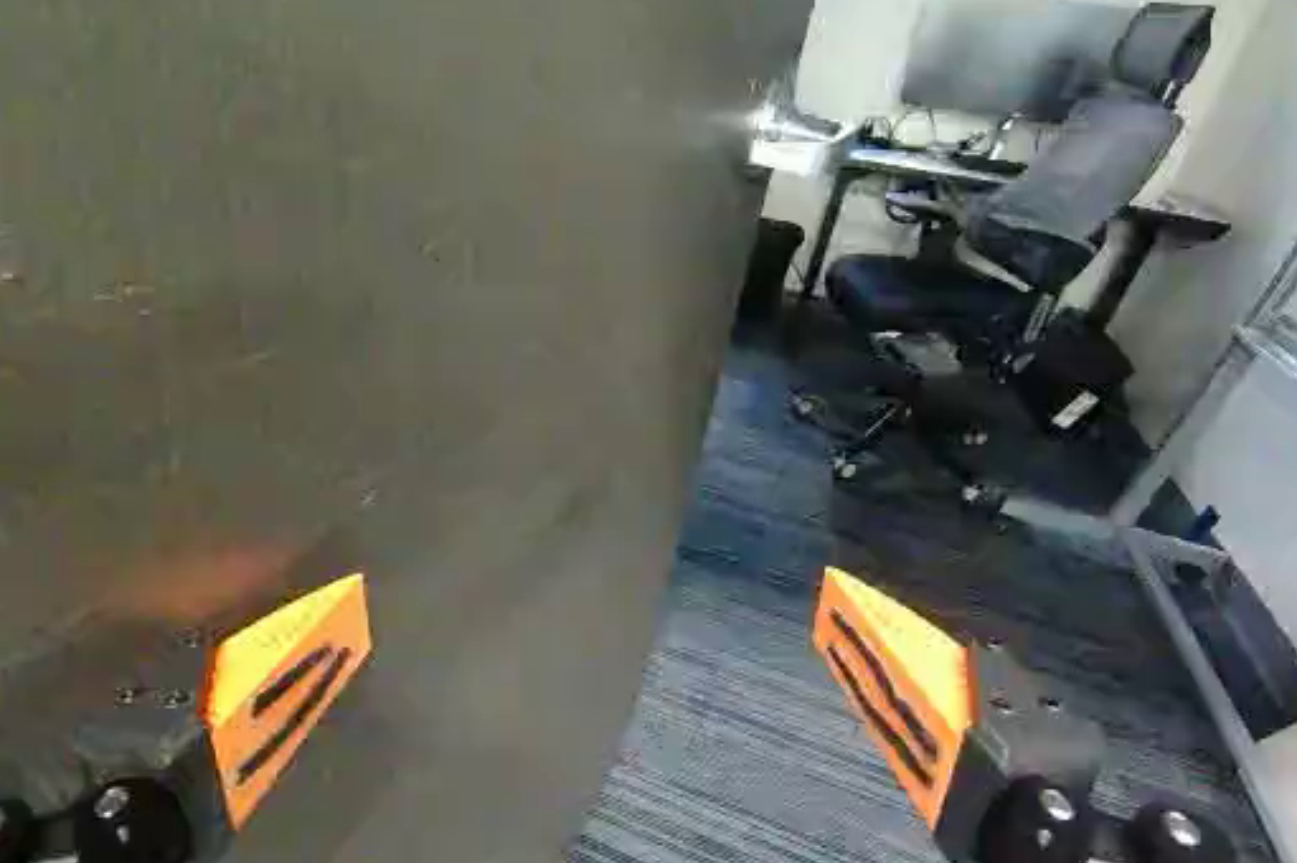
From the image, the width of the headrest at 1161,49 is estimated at 0.2m.
